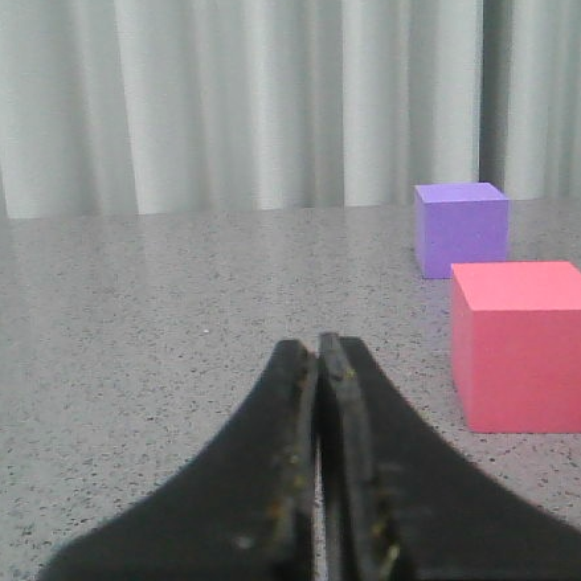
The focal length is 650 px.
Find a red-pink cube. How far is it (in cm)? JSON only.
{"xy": [534, 323], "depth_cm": 27.8}
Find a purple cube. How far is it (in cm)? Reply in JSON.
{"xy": [461, 217], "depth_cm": 47.3}
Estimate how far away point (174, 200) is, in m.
0.73
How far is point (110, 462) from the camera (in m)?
0.29
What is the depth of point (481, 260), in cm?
48.2
